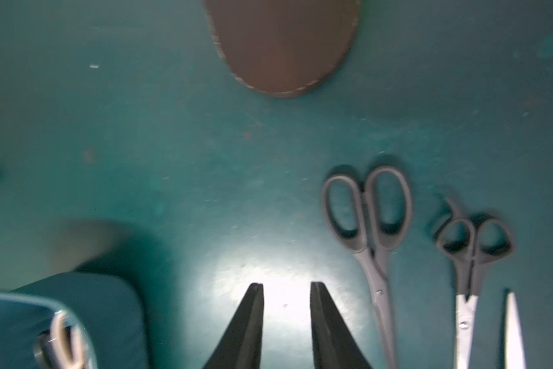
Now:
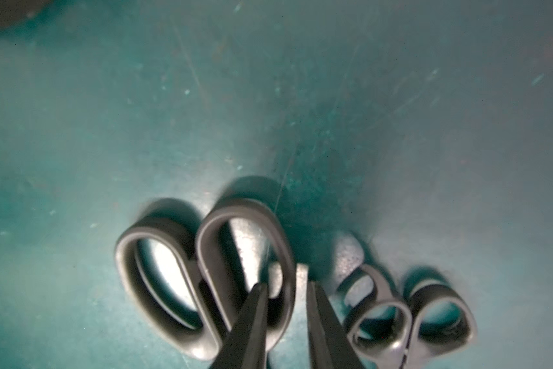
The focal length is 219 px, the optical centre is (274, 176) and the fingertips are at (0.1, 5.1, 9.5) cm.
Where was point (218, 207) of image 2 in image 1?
[375, 167]
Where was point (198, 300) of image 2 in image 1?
[360, 216]
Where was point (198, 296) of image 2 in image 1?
[360, 215]
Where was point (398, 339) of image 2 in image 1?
[468, 249]
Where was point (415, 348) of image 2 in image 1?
[479, 256]
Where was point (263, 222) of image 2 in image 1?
[397, 173]
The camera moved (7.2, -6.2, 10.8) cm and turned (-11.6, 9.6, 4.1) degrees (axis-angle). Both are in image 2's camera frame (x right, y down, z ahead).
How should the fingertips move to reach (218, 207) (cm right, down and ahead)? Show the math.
Same point in image 1: (375, 167)
Lens distortion: small
Without the rotation = (375, 167) rotated by (11.6, -9.6, -4.1) degrees = (333, 118)
Disparity in x = 333 - 218 = 115 px
Pixels from centre = 333 - 274 = 59 px
Depth = (focal length * move right - pixels from centre * move ahead) / disparity = (219 * 7.2 - 59 * 10.8) / 115 = (1576.8 - 637.2) / 115 = 939.6 / 115 = 8.2 cm
Right of the camera = (x - centre x) * depth / focal length = (218 - 274) * 8.2 / 219 = -2.1 cm
Down from the camera = (y - centre y) * depth / focal length = (207 - 176) * 8.2 / 219 = 1.2 cm
Offset = (right, down, depth) - fingertips = (-2.1, 1.2, 8.2) - (0.1, 5.1, 9.5) = (-2.2, -3.9, -1.3) cm
Between the fingers? no
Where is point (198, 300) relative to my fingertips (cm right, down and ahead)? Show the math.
Same point in image 1: (360, 216)
Lens distortion: small
Without the rotation = (360, 216) rotated by (11.6, -9.6, -4.1) degrees = (320, 166)
Disparity in y = 166 - 300 = -134 px
Pixels from centre = 166 - 176 = -10 px
Depth = (focal length * move down - pixels from centre * move ahead) / disparity = (219 * (-6.2) - (-10) * 10.8) / (-134) = (-1357.8 - (-108)) / (-134) = -1249.8 / (-134) = 9.3 cm
Right of the camera ~ -3.3 cm
Down from the camera ~ 4.9 cm
Offset = (right, down, depth) - fingertips = (-3.3, 4.9, 9.3) - (0.1, 5.1, 9.5) = (-3.4, -0.2, -0.2) cm
Between the fingers? maybe
